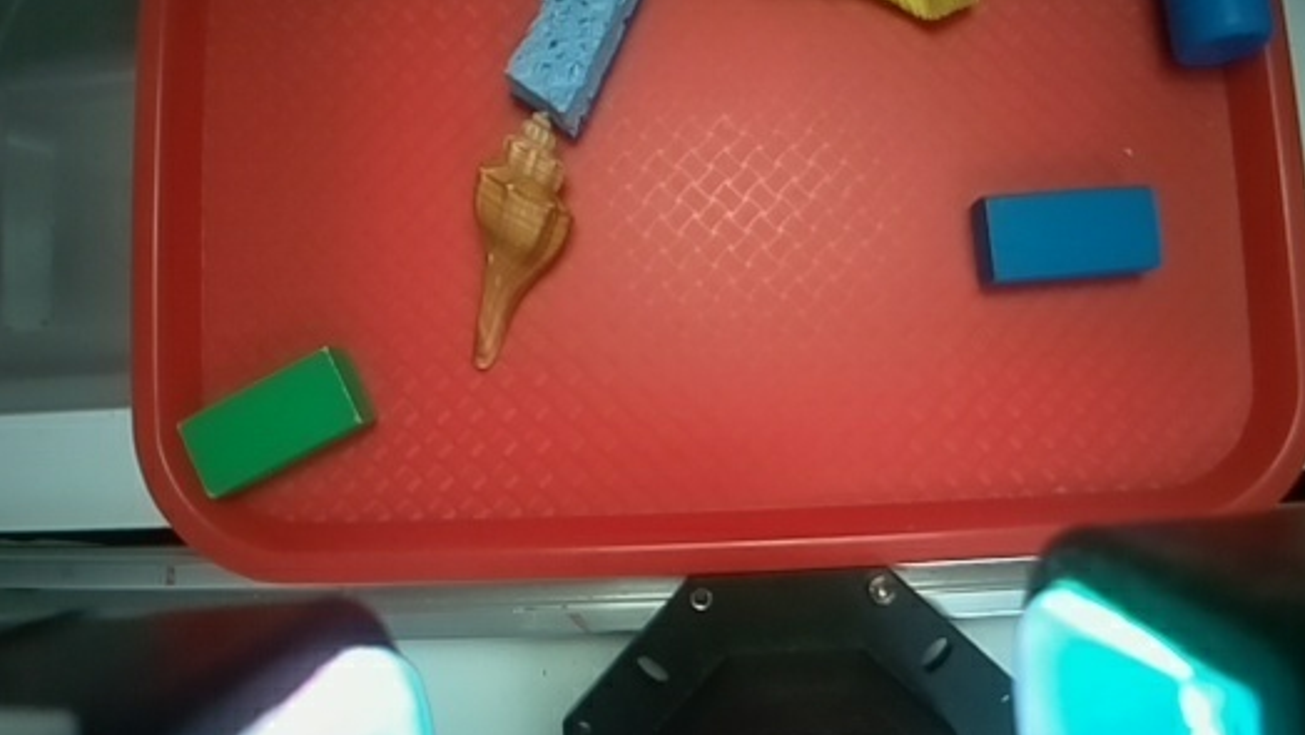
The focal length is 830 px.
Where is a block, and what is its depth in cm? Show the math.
Pixel: (310, 404)
Opposite edges: (194, 463), (359, 380)
Span in pixels = sqrt((359 - 194)^2 + (463 - 380)^2) = 185 px
Actual span: about 6.5 cm
Depth = focal length * actual span / span in pixels = 830 * 6.5 / 185 = 29.2 cm
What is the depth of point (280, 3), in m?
0.295
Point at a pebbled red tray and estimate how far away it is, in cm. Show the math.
Pixel: (763, 372)
Opposite edges: (138, 166), (1301, 166)
Span in pixels = 1301 - 138 = 1163 px
Actual span: about 41.3 cm
Depth = focal length * actual span / span in pixels = 830 * 41.3 / 1163 = 29.5 cm
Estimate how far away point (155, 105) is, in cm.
28.3
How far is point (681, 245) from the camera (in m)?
0.290
